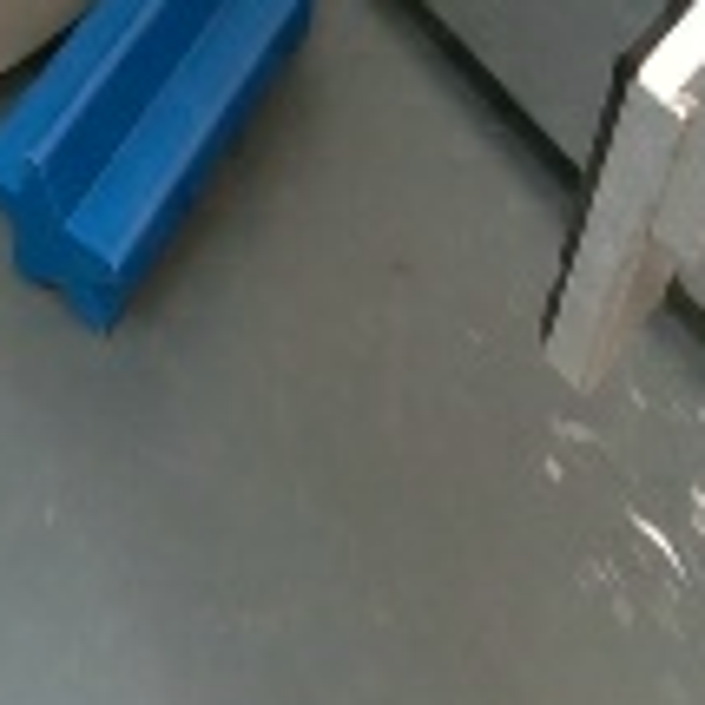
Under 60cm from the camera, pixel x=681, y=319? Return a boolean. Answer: true
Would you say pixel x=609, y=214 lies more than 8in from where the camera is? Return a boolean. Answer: false
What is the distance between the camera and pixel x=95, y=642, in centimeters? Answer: 21.5cm
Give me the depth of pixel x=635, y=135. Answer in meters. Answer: 0.109m
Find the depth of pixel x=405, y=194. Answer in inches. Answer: 10.7in
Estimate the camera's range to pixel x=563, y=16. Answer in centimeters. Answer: 26.9cm
